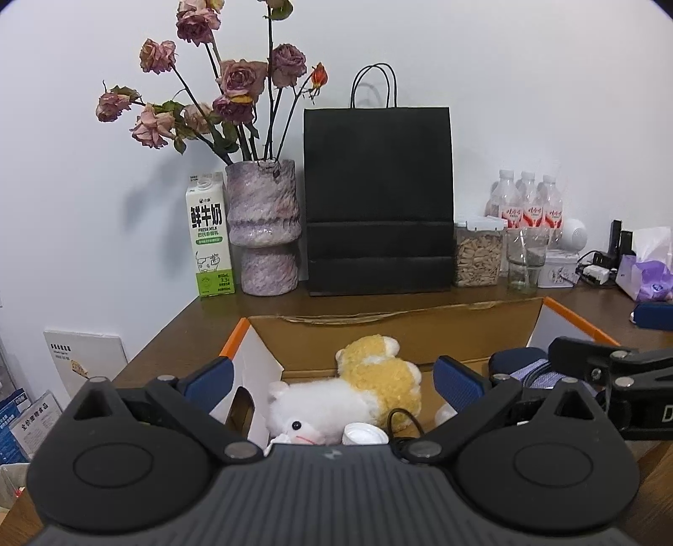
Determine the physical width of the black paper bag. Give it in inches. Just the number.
9.9
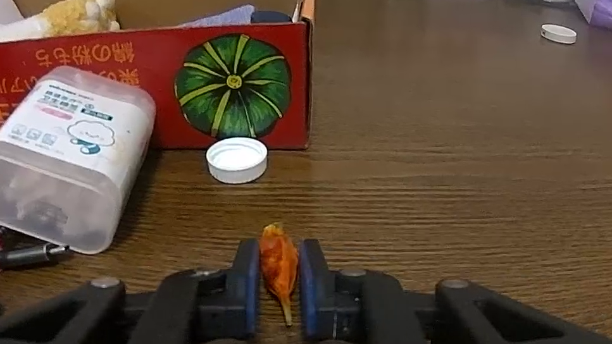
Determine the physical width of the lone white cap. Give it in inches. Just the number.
1.2
